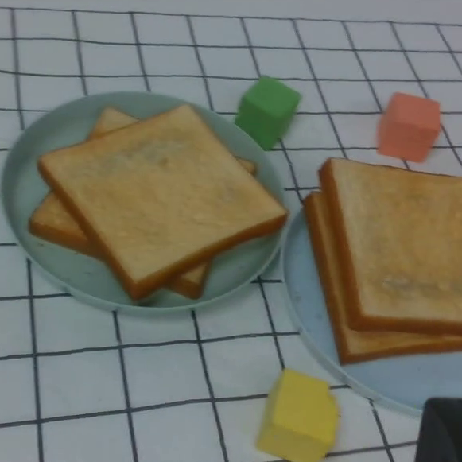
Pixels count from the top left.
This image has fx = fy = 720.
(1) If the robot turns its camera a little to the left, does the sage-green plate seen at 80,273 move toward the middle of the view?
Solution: Yes
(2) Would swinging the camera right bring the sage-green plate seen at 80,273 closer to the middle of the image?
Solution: No
